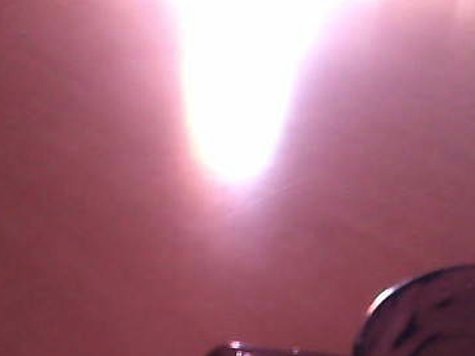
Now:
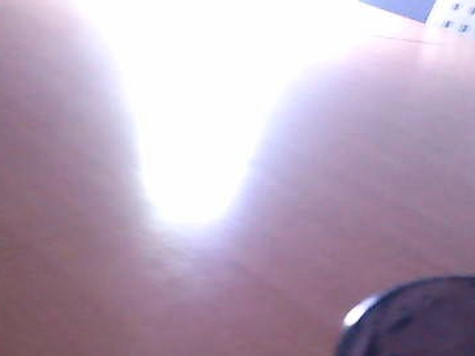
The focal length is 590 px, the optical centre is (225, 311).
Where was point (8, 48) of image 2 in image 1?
[83, 35]
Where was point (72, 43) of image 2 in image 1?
[137, 25]
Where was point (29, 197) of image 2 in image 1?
[158, 181]
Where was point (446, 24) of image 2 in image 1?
out of view
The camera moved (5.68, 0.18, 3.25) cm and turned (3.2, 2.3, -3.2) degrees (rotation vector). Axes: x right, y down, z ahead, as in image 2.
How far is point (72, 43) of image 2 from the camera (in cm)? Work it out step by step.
Same point in image 1: (137, 25)
Lens distortion: small
Corrected for the turn = (137, 25) rotated by (-3.2, -2.3, 3.2) degrees = (130, 58)
Shift in x = 130 - 72 = 58 px
Pixels from centre = 130 - 225 = -95 px
Depth = (focal length * move right - pixels from centre * move ahead) / shift = (590 * 5.68 - (-95) * 3.25) / 58 = (3351.2 - (-308.75)) / 58 = 3659.95 / 58 = 63.1 cm
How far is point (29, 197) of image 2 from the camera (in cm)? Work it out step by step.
Same point in image 1: (158, 181)
Lens distortion: small
Corrected for the turn = (158, 181) rotated by (-3.2, -2.3, 3.2) degrees = (141, 210)
Shift in x = 141 - 29 = 112 px
Pixels from centre = 141 - 225 = -84 px
Depth = (focal length * move right - pixels from centre * move ahead) / shift = (590 * 5.68 - (-84) * 3.25) / 112 = (3351.2 - (-273)) / 112 = 3624.2 / 112 = 32.4 cm
